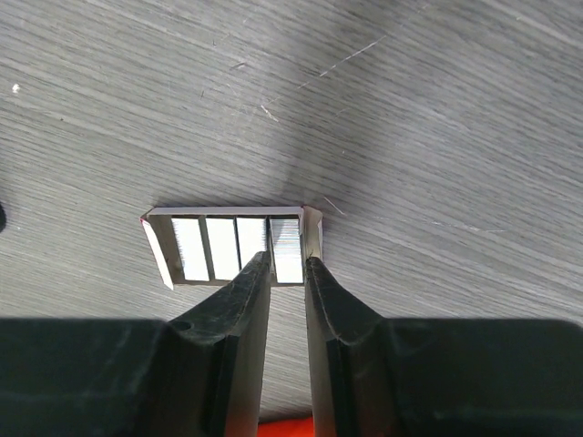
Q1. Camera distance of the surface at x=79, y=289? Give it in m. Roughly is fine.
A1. 0.19 m

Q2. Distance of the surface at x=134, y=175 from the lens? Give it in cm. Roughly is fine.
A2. 15 cm

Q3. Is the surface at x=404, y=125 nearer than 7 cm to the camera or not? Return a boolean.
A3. false

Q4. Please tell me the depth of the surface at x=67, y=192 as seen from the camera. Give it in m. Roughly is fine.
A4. 0.16 m

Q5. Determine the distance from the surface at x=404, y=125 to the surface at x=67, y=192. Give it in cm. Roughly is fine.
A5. 15 cm

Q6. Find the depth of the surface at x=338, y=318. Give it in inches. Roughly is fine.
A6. 3 in

